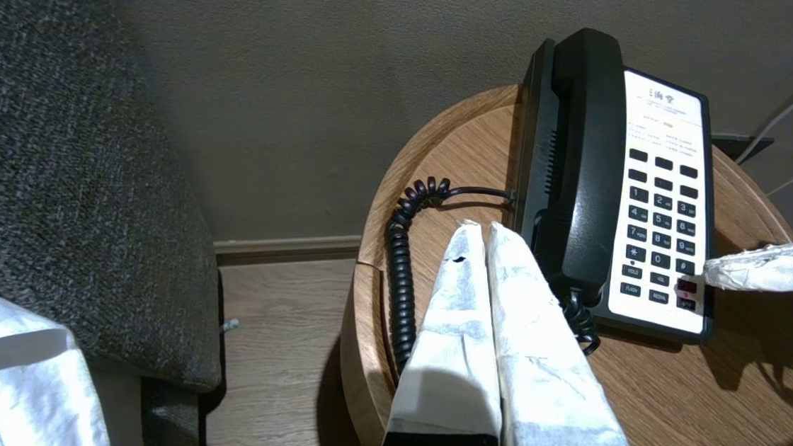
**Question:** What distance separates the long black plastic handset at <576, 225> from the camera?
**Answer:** The long black plastic handset at <576, 225> sits about 28.7 cm away.

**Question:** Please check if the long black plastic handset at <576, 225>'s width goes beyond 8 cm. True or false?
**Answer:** false

